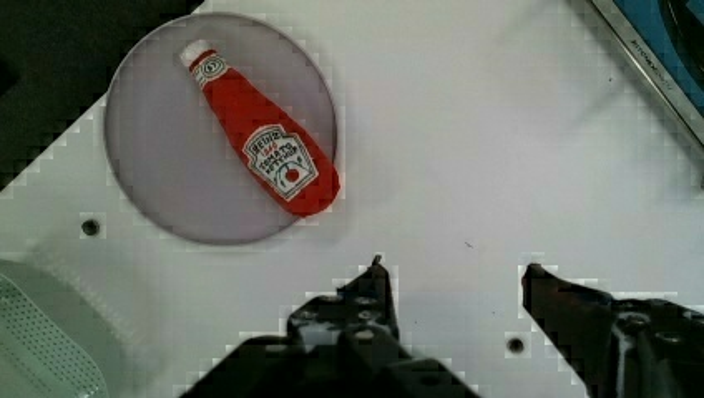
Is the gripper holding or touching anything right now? No, nothing
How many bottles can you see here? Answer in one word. One
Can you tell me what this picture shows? A red Heinz tomato ketchup bottle lies on a round purplish-grey plate on a white surface, with black gripper fingers at the bottom and part of a pale green perforated object at the left.
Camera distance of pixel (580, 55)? Around 52 cm
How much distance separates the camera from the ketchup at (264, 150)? Around 46 cm
